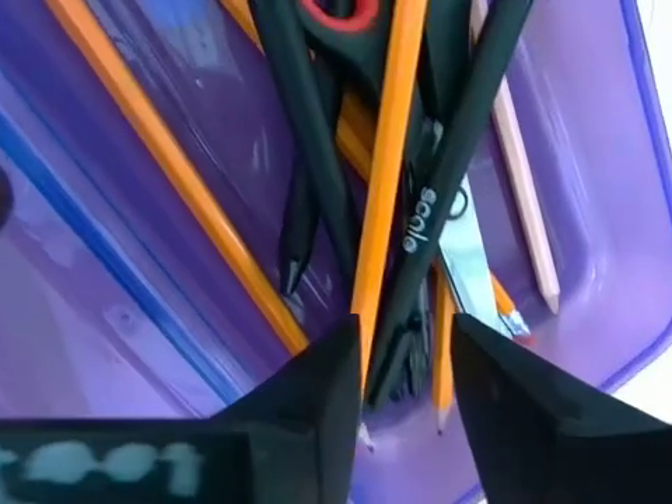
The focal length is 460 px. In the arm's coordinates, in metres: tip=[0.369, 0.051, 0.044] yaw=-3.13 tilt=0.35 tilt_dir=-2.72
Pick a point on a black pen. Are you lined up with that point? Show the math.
Black pen: pixel (412, 244)
Where the gripper would land: (383, 309)
Offset right in the image ≈ 0.007 m
Offset up in the image ≈ 0.019 m
Image right, in the arm's axes = (cos(yaw), sin(yaw)) = (cos(-3.13), sin(-3.13)) = (-1.000, -0.012)
Image up, in the arm's axes = (-sin(yaw), cos(yaw)) = (0.012, -1.000)
Move = offset right × image right + offset up × image up = 0.007 × (-1.000, -0.012) + 0.019 × (0.012, -1.000) = (-0.007, -0.019) m
Target = tip + move = (0.369, 0.051) + (-0.007, -0.019) = (0.362, 0.032) m
Distance to move = √((-0.007)² + (-0.019)²) = 0.02025 m
Lined up (within 0.02 m)? 0.02025 ≥ 0.02, so no
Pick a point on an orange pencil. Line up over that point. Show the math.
Orange pencil: pixel (388, 156)
Where the gripper would land: (383, 309)
Offset right in the image ≈ -0.003 m
Offset up in the image ≈ 0.043 m
Image right, in the arm's axes = (cos(yaw), sin(yaw)) = (cos(-3.13), sin(-3.13)) = (-1.000, -0.012)
Image up, in the arm's axes = (-sin(yaw), cos(yaw)) = (0.012, -1.000)
Move = offset right × image right + offset up × image up = -0.003 × (-1.000, -0.012) + 0.043 × (0.012, -1.000) = (0.004, -0.043) m
Target = tip + move = (0.369, 0.051) + (0.004, -0.043) = (0.373, 0.008) m
Distance to move = √(0.004² + (-0.043)²) = 0.043 m
Lined up already (within 0.02 m)? 0.043 ≥ 0.02, so no
